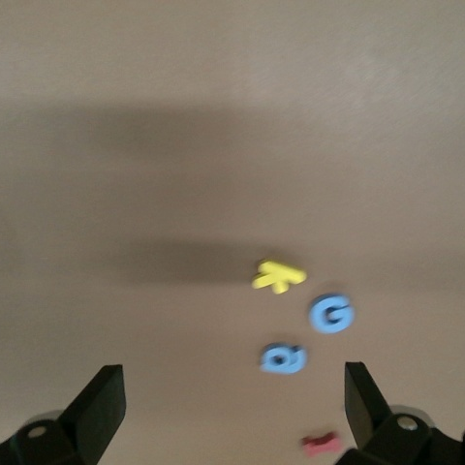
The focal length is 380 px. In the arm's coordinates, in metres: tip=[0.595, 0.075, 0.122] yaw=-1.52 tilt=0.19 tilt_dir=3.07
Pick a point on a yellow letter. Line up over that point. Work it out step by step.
Yellow letter: at (276, 276)
Where the gripper would land: (246, 262)
Offset right in the image ≈ 0.023 m
Offset up in the image ≈ -0.009 m
Image right, in the arm's axes = (cos(yaw), sin(yaw)) = (cos(-1.52), sin(-1.52)) = (0.051, -0.999)
Image up, in the arm's axes = (-sin(yaw), cos(yaw)) = (0.999, 0.051)
Move = offset right × image right + offset up × image up = 0.023 × (0.051, -0.999) + (-0.009) × (0.999, 0.051) = (-0.008, -0.023) m
New position = tip + move = (0.595, 0.075) + (-0.008, -0.023) = (0.587, 0.052) m
Length of the move = √((-0.008)² + (-0.023)²) = 0.024 m
Lined up to begin with (within 0.02 m)? 0.024 ≥ 0.02, so no
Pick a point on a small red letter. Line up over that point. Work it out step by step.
Small red letter: at (320, 444)
Where the gripper would land: (246, 262)
Offset right in the image ≈ 0.062 m
Offset up in the image ≈ -0.176 m
Image right, in the arm's axes = (cos(yaw), sin(yaw)) = (cos(-1.52), sin(-1.52)) = (0.051, -0.999)
Image up, in the arm's axes = (-sin(yaw), cos(yaw)) = (0.999, 0.051)
Move = offset right × image right + offset up × image up = 0.062 × (0.051, -0.999) + (-0.176) × (0.999, 0.051) = (-0.173, -0.071) m
New position = tip + move = (0.595, 0.075) + (-0.173, -0.071) = (0.422, 0.004) m
Length of the move = √((-0.173)² + (-0.071)²) = 0.187 m
Lined up to begin with (within 0.02 m)? 0.187 ≥ 0.02, so no
